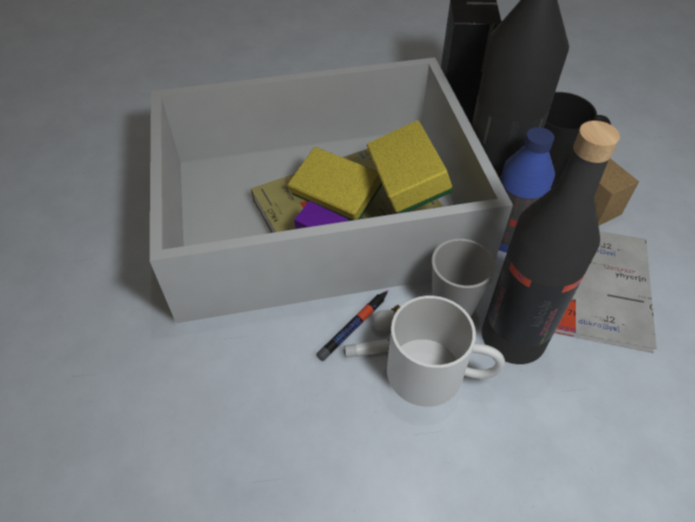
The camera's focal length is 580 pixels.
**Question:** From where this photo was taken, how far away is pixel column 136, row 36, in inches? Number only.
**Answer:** 43.2

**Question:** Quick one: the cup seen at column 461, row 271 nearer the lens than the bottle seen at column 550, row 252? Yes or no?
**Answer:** no

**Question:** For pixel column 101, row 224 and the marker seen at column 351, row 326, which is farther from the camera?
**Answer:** pixel column 101, row 224

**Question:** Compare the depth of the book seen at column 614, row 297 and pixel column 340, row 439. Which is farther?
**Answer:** book seen at column 614, row 297

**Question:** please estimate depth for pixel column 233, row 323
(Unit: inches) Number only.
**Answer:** 27.6

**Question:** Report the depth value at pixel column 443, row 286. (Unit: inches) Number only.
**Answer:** 25.1

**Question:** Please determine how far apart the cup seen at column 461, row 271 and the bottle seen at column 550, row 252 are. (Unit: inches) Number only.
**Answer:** 7.2

